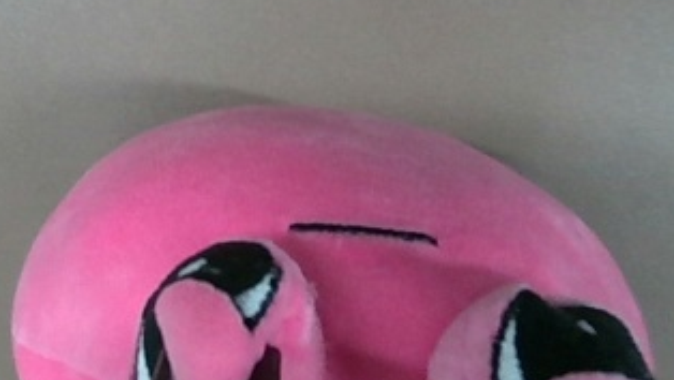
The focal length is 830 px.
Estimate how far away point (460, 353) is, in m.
0.168
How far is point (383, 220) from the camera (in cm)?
19.4
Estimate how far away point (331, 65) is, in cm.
31.8
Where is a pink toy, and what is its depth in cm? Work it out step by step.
Position in the image: (447, 316)
Endpoints: (38, 237), (653, 379)
Size in pixels = sqrt((653 - 38)^2 + (379 - 237)^2) = 631 px
Real size: about 14.7 cm
Distance from the camera = focal length * real size / size in pixels = 830 * 14.7 / 631 = 19.3 cm
